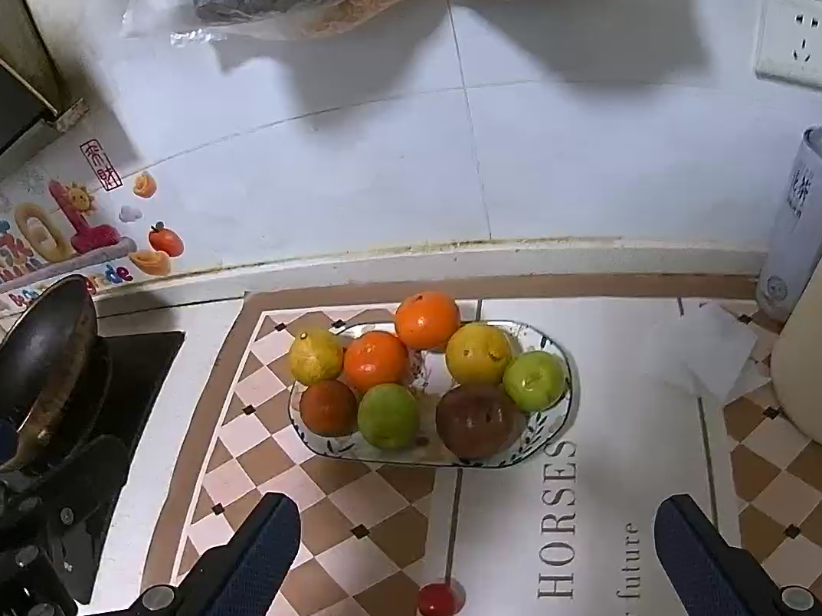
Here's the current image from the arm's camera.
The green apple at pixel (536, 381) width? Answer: About 5.3 cm, judging by the image.
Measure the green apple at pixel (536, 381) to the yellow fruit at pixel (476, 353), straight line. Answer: It comes to 6.0 cm.
